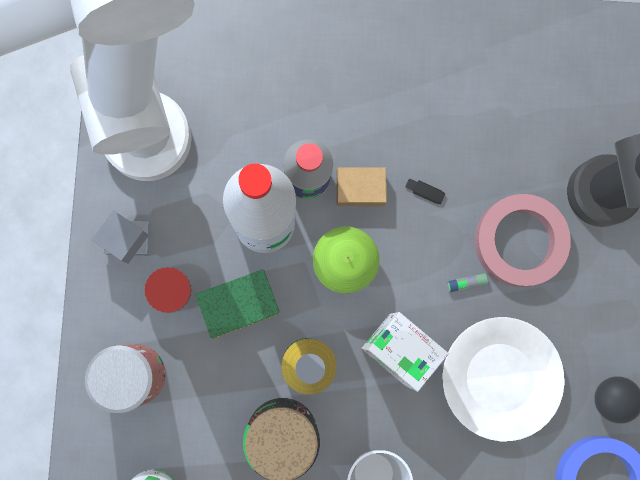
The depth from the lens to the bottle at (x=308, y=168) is 93.8cm.
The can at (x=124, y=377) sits 92.7cm from the camera.
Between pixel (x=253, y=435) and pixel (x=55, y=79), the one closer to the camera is pixel (x=253, y=435).
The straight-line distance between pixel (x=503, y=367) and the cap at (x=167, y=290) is 42.7cm.
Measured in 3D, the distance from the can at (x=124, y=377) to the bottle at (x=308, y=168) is 30.8cm.
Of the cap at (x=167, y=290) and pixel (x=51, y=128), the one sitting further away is pixel (x=51, y=128).
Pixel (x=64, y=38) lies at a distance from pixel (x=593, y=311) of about 139.2cm.
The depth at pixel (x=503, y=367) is 104.8cm.
